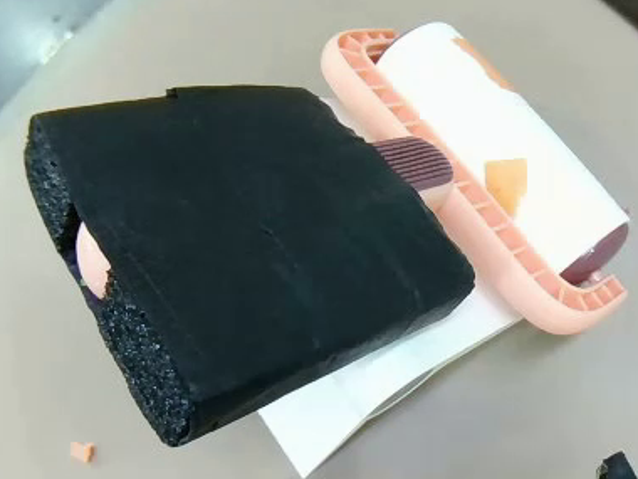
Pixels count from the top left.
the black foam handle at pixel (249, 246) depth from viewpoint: 5 in.
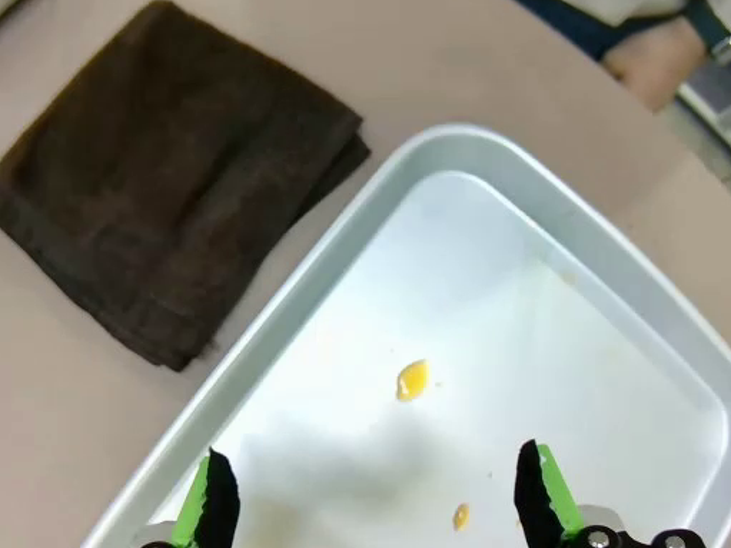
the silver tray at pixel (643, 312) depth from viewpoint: 11 in.
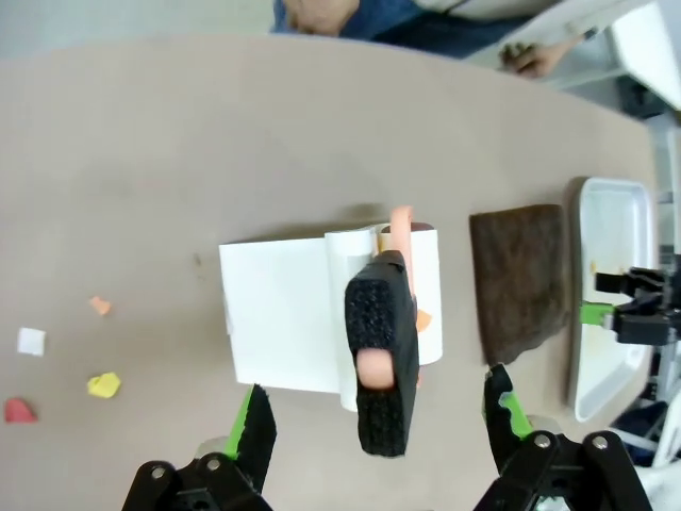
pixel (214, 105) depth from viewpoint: 10 in.
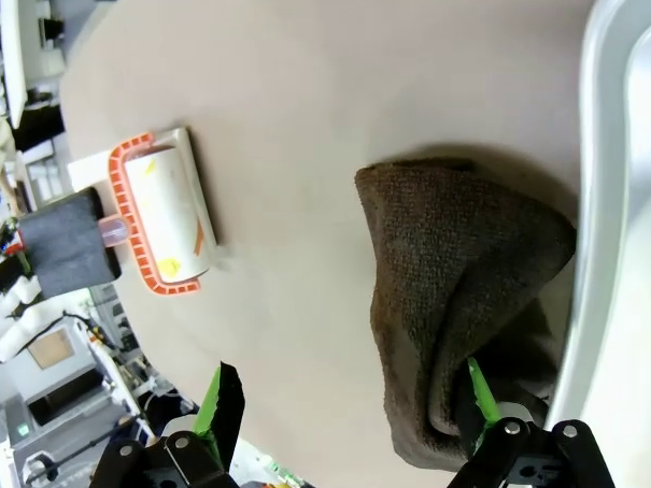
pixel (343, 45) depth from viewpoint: 7 in.
